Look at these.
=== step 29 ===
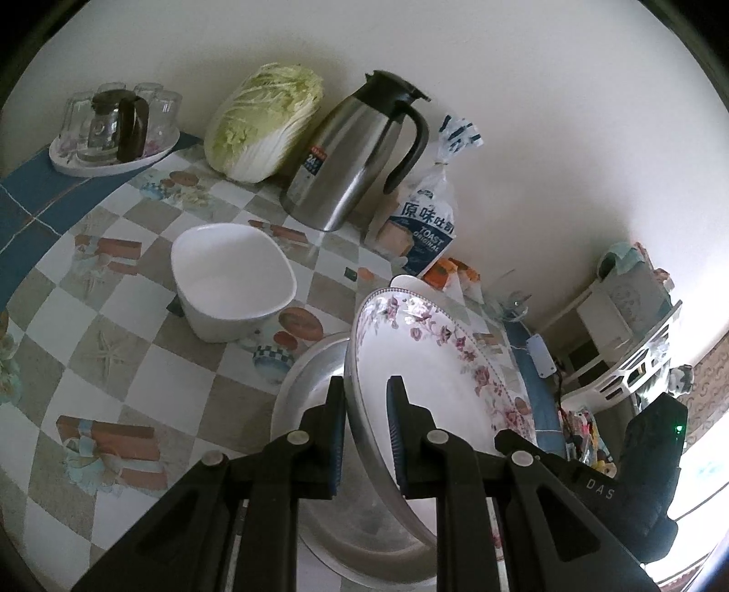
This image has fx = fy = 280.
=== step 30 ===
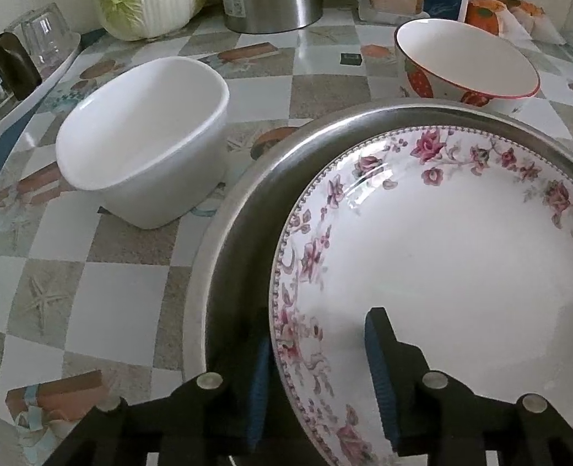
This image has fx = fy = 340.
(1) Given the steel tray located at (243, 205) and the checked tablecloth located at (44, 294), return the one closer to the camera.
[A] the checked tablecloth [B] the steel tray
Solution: [B]
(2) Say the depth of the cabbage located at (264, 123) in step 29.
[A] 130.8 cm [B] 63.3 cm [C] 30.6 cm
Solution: [C]
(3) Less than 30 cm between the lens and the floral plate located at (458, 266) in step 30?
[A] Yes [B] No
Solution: [A]
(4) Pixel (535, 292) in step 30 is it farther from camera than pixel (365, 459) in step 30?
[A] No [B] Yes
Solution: [B]
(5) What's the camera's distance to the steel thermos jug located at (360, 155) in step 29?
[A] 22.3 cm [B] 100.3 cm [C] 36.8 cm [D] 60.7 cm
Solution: [C]
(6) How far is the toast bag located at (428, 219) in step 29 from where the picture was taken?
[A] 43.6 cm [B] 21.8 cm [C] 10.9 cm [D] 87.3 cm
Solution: [A]
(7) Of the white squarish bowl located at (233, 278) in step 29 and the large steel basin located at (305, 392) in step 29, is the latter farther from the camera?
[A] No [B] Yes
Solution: [A]
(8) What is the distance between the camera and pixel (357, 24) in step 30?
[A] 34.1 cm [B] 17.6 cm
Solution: [A]
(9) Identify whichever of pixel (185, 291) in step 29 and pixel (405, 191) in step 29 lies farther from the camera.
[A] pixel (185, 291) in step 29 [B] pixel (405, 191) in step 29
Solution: [B]
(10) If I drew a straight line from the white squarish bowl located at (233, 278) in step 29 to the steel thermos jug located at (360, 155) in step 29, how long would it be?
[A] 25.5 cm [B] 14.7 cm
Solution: [A]
